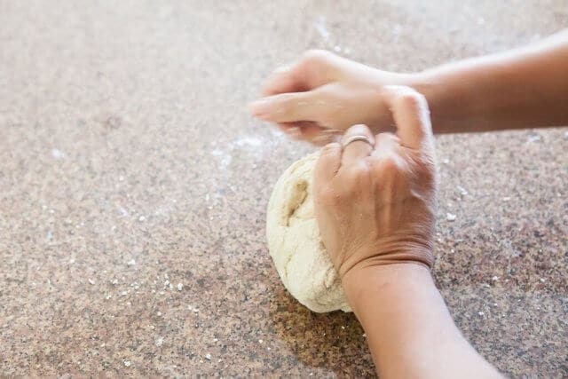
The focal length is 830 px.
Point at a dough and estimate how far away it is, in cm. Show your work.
Location: (302, 241)
Edge pixels: (286, 170), (318, 311)
Span in the image = sqrt((318 - 286)^2 + (311 - 170)^2) = 145 px
Real span: about 10.5 cm
Depth = focal length * real span / span in the image = 830 * 10.5 / 145 = 60.1 cm
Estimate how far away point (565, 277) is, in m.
0.645
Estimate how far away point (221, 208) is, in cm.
69.2
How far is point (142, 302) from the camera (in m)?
0.630
